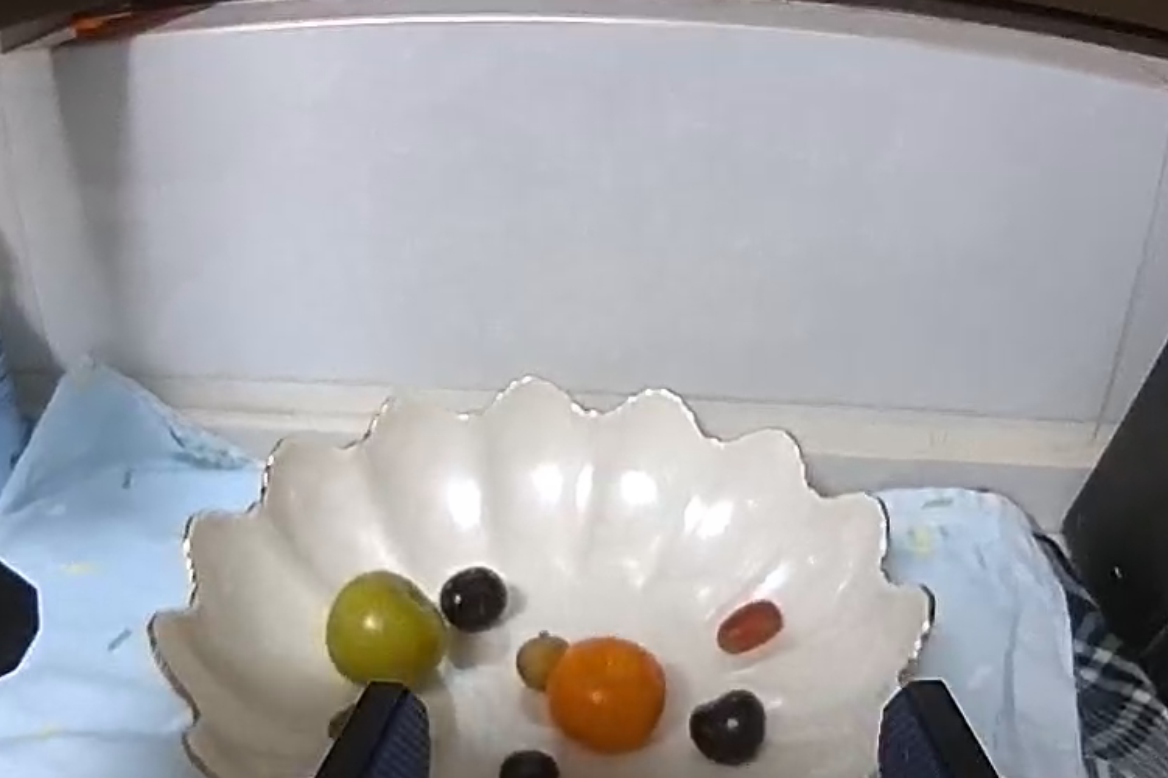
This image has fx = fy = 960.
Tapping the mandarin at (608, 694) on its right side as the camera sees it: will that move the mandarin at (608, 694) away from the green fruit at (381, 630)?
A: yes
B: no
B: no

To nest the green fruit at (381, 630) onto the mandarin at (608, 694), which horizontal direction must the green fruit at (381, 630) move as the camera sees it: right or left?
A: left
B: right
B: right

